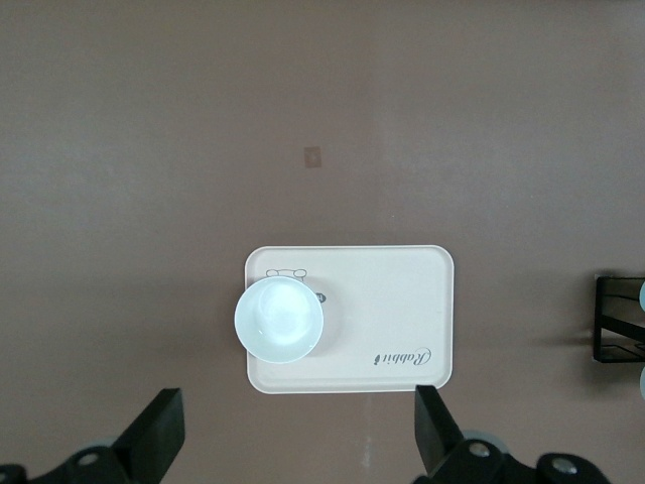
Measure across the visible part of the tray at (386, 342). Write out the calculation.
True size: about 22.0 cm
Edges: (348, 246), (350, 391)
Size in pixels = sqrt((350 - 348)^2 + (391 - 246)^2) = 145 px
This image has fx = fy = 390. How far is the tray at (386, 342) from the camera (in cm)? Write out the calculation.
Depth = focal length * true size / size in pixels = 390 * 22.0 / 145 = 59.2 cm
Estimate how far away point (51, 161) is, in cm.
55.9
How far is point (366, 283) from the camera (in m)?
0.580
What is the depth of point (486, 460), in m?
0.100
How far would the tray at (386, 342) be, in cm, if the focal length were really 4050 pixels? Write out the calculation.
Depth = focal length * true size / size in pixels = 4050 * 22.0 / 145 = 614.5 cm
